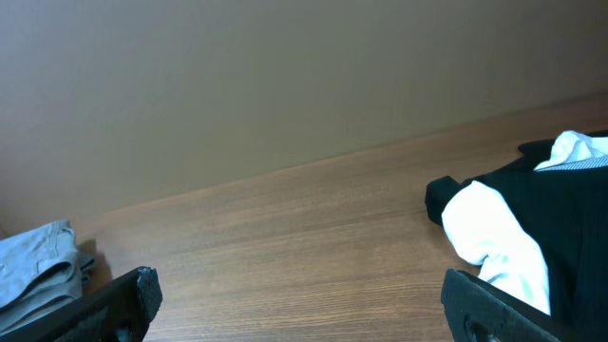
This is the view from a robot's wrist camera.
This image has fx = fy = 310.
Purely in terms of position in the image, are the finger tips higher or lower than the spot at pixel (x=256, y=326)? The finger tips are higher in the image.
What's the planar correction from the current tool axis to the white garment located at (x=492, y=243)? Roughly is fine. It's 0.17 meters right and 0.10 meters down in the gripper's frame.
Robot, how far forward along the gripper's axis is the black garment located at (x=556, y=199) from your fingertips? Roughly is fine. About 0.20 meters along the axis.
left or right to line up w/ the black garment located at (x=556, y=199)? Confirmed: right.
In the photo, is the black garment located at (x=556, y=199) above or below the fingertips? The black garment located at (x=556, y=199) appears above the fingertips in the photo.
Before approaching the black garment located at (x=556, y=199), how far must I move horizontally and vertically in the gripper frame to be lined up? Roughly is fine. In the end effector's frame, pointing the fingers straight at the black garment located at (x=556, y=199) calls for a shift of 0.26 meters right and 0.08 meters down.
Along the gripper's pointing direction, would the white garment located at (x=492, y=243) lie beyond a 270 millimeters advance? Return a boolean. False
